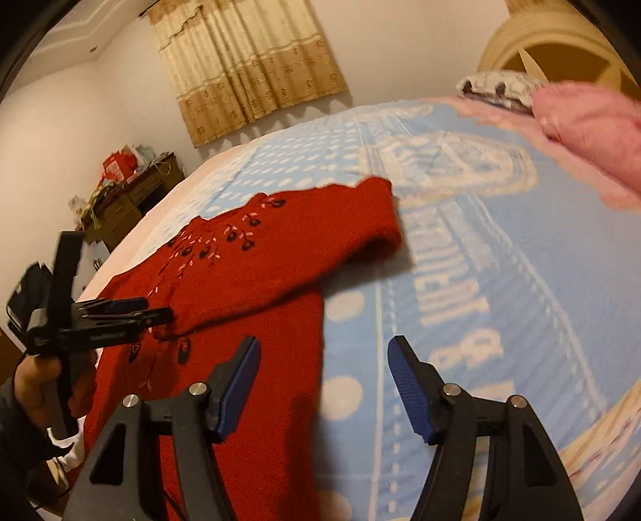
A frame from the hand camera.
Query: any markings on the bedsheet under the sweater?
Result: Yes, it has pale dots and large printed lettering on it.
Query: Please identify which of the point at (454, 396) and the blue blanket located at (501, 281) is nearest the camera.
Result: the point at (454, 396)
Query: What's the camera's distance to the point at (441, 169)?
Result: 12.8 inches
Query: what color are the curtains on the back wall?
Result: They're cream and golden tan.
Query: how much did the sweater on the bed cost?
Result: can't tell from a photo
